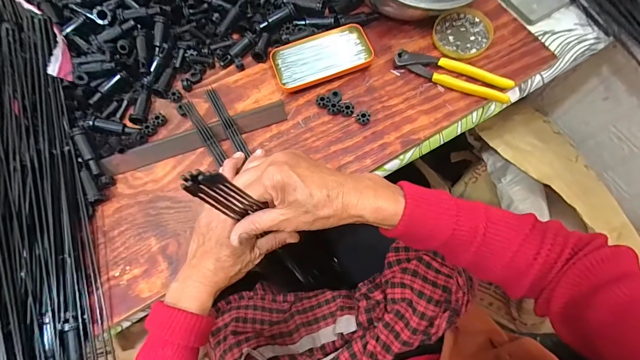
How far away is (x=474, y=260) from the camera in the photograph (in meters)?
0.293

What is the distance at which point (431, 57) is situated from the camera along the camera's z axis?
1.544 feet

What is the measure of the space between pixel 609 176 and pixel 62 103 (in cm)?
111.4

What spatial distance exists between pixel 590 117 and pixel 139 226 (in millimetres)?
942

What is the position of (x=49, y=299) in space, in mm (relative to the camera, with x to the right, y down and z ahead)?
(-324, 143, 385)

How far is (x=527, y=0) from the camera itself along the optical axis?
0.528m

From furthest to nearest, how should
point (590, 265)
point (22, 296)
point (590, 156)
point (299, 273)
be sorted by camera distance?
point (299, 273), point (590, 156), point (22, 296), point (590, 265)

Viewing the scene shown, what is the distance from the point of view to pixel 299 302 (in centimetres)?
59.1

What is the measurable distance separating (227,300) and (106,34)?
0.483 meters

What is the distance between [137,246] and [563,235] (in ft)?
1.544

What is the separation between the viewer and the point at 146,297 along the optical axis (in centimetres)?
39.6

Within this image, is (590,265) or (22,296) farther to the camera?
(22,296)

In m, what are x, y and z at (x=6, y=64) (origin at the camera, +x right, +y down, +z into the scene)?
(-0.461, -0.170, 0.473)

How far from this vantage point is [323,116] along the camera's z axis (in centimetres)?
46.2

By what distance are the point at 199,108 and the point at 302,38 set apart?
0.188 m

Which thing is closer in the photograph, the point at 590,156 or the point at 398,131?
the point at 398,131

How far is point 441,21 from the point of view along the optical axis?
1.641ft

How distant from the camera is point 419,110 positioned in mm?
456

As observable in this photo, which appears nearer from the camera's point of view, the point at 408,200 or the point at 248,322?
the point at 408,200

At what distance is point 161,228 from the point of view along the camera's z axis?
0.423 meters

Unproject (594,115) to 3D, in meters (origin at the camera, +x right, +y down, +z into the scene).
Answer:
(0.625, -0.146, 0.732)

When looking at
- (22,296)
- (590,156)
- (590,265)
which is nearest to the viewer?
(590,265)

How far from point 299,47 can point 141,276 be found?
38.7 cm
